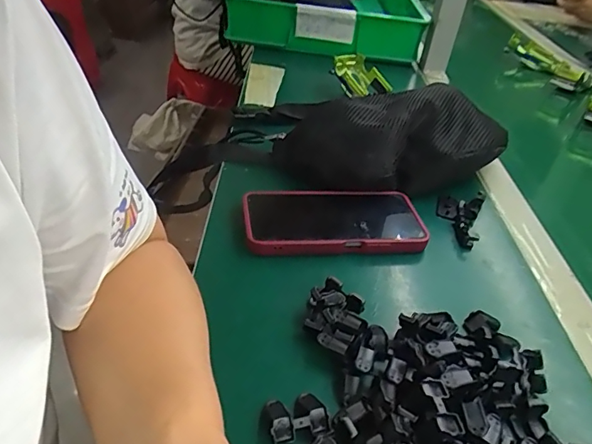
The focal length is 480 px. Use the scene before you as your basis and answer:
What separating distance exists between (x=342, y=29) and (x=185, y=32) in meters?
0.757

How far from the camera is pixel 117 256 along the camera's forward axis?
29.8cm

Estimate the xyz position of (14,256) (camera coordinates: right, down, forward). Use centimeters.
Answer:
(-12.1, 1.5, 20.8)

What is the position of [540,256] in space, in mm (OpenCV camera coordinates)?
(230, 33, 453)

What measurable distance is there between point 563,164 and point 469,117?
355mm

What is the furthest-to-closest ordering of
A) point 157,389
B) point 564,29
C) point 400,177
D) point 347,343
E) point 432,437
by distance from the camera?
point 564,29, point 400,177, point 347,343, point 432,437, point 157,389

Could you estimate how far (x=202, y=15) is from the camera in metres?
1.315

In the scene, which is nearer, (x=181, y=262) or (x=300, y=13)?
(x=181, y=262)

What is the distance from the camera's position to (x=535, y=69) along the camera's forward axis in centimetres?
91.2

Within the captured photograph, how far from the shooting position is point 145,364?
0.241 metres

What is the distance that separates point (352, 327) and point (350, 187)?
6.66 inches

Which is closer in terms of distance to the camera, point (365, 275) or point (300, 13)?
point (365, 275)

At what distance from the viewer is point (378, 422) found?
28.4cm

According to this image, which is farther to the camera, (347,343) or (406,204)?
(406,204)

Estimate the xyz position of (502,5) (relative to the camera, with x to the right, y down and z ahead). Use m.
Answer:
(0.532, -0.557, 1.244)

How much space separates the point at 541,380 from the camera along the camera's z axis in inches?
12.80

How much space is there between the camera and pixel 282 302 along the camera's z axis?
0.380 m

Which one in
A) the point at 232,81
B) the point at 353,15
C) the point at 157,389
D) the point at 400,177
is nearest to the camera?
the point at 157,389

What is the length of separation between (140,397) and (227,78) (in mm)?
1333

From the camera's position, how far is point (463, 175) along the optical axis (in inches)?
19.90

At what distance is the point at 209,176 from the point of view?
0.621m

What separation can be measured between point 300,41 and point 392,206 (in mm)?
446

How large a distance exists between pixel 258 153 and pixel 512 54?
68.0cm
